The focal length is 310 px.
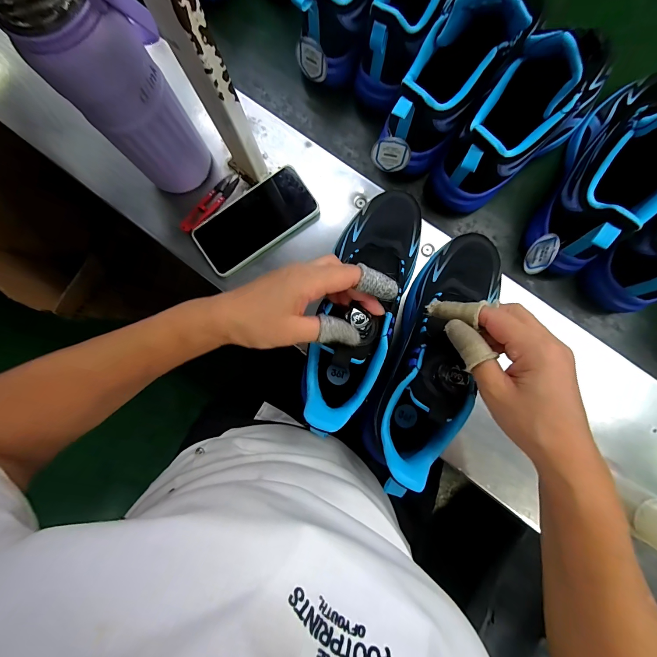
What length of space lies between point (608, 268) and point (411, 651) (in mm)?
437

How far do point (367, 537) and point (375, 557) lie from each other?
0.02m

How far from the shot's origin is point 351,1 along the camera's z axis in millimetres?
361

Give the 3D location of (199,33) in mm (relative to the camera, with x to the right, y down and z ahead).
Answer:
(-92, -211, 221)

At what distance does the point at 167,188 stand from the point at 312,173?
0.658 feet

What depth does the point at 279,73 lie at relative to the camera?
0.47 m

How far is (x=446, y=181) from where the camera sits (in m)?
0.38

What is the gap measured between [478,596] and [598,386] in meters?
0.94

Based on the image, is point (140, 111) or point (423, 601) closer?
point (423, 601)

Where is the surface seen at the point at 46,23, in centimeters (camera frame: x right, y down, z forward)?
(-20.6, -22.3, 22.8)

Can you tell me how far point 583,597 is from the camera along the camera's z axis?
197 mm

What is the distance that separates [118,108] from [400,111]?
271mm

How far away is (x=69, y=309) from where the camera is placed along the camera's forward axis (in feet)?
2.34

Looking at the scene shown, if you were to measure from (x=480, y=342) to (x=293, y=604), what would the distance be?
200mm

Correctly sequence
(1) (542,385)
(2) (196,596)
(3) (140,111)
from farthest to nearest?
1. (3) (140,111)
2. (1) (542,385)
3. (2) (196,596)

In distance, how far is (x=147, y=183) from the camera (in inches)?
17.01

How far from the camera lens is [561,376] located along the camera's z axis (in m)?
0.20

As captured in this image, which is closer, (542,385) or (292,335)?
(542,385)

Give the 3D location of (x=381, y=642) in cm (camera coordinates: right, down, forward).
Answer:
(2.8, 16.2, 15.7)

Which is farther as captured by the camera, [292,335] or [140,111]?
[140,111]

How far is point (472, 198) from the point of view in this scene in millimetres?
384

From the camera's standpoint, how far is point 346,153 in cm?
43.8

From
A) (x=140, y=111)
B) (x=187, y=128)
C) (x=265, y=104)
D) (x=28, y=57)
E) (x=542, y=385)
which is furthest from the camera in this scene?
(x=265, y=104)
